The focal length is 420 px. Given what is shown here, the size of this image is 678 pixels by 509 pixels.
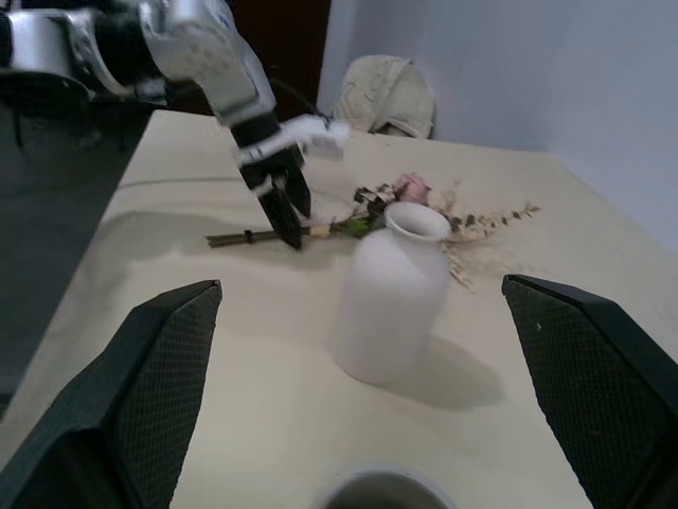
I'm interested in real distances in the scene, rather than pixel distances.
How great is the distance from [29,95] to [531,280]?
1.252 feet

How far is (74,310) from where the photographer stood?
34.0 cm

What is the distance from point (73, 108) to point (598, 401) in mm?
403

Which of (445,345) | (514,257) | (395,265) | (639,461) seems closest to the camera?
(639,461)

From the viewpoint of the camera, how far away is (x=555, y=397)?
0.265 ft

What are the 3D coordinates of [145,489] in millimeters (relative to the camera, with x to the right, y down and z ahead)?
(-28, 36, 62)

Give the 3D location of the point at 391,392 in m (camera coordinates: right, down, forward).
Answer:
(0.047, 0.112, 0.334)

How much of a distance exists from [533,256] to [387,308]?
330 millimetres

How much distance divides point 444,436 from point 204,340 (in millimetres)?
275

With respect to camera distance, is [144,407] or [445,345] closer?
[144,407]

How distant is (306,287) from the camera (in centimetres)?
41.1

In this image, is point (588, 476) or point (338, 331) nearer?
point (588, 476)

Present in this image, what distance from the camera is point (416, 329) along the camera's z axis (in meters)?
0.30

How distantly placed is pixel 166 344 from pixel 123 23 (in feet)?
1.13

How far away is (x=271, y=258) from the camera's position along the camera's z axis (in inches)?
17.13

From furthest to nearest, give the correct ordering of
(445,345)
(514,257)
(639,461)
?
(514,257)
(445,345)
(639,461)

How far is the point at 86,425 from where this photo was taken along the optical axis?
0.05 m

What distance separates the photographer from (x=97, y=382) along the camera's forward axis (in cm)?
6.0

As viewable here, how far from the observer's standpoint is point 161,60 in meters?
0.33

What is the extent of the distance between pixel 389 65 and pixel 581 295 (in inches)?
47.55

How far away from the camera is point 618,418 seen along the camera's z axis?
65 mm

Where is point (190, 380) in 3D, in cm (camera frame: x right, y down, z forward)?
(-2.7, 2.5, 8.0)
